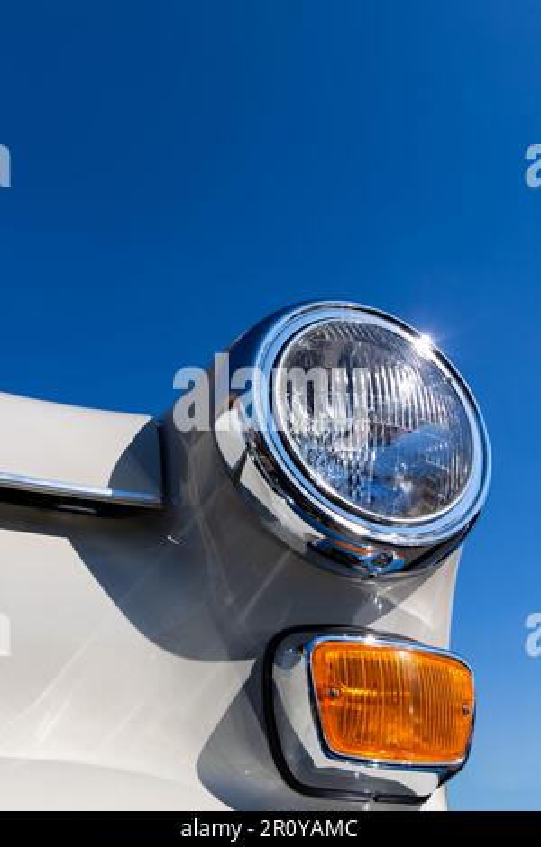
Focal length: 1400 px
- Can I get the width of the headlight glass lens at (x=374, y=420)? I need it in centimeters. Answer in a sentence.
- The breadth of the headlight glass lens at (x=374, y=420) is about 16.8 centimeters.
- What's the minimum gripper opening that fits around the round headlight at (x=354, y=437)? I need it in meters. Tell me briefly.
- The round headlight at (x=354, y=437) measures 0.214 meters across.
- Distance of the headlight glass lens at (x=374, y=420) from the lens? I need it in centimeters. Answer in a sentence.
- The z-distance from the camera to the headlight glass lens at (x=374, y=420) is 101.4 centimeters.
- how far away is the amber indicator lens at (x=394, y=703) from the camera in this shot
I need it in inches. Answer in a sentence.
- From where the picture was taken, the amber indicator lens at (x=394, y=703) is about 39.0 inches away.
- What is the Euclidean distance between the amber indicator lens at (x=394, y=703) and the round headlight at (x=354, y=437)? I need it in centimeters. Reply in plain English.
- Straight-line distance, the amber indicator lens at (x=394, y=703) to the round headlight at (x=354, y=437): 19.2 centimeters.
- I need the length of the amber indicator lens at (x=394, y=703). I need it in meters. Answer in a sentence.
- The physical length of the amber indicator lens at (x=394, y=703) comes to roughly 0.118 meters.
